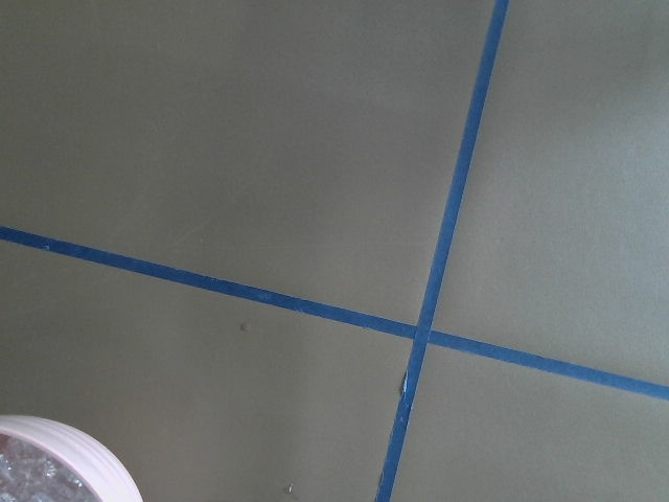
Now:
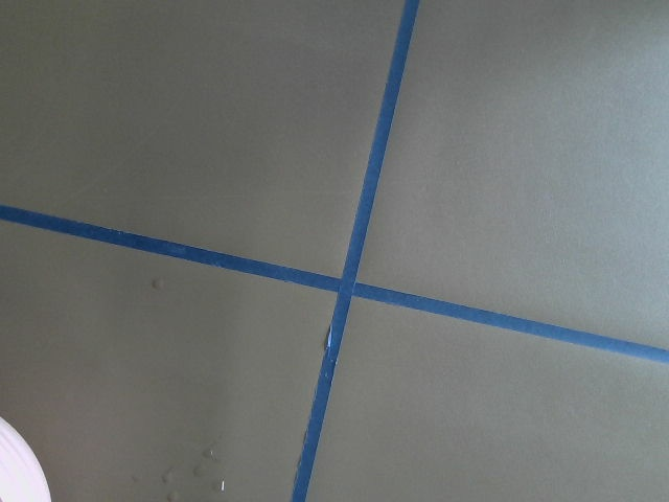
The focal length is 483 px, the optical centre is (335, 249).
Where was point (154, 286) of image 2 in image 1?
[242, 329]
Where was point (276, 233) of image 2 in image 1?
[355, 282]
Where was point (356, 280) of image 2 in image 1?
[432, 328]
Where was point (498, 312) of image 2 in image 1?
[573, 362]
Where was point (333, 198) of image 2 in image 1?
[410, 248]
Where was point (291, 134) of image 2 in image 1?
[370, 188]
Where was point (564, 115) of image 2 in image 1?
[640, 168]
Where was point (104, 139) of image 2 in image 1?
[201, 194]
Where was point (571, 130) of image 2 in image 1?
[647, 183]
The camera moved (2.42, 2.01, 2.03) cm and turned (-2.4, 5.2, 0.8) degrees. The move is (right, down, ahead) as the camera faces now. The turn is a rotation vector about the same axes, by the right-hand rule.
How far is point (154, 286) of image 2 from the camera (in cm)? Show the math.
In image 1: (242, 329)
Lens distortion: small
With the camera's turn undone = (242, 329) rotated by (2.4, -5.2, -0.8) degrees = (197, 311)
Parallax in x = 197 - 154 = 43 px
Pixels from centre = 197 - 335 = -138 px
Depth = (focal length × move right - pixels from centre × move ahead) / parallax = (483 × 2.42 - (-138) × 2.03) / 43 = (1168.86 - (-280.14)) / 43 = 1449 / 43 = 33.7 cm
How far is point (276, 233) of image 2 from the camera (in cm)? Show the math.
In image 1: (355, 282)
Lens distortion: small
With the camera's turn undone = (355, 282) rotated by (2.4, -5.2, -0.8) degrees = (311, 262)
Parallax in x = 311 - 276 = 35 px
Pixels from centre = 311 - 335 = -24 px
Depth = (focal length × move right - pixels from centre × move ahead) / parallax = (483 × 2.42 - (-24) × 2.03) / 35 = (1168.86 - (-48.72)) / 35 = 1217.58 / 35 = 34.8 cm
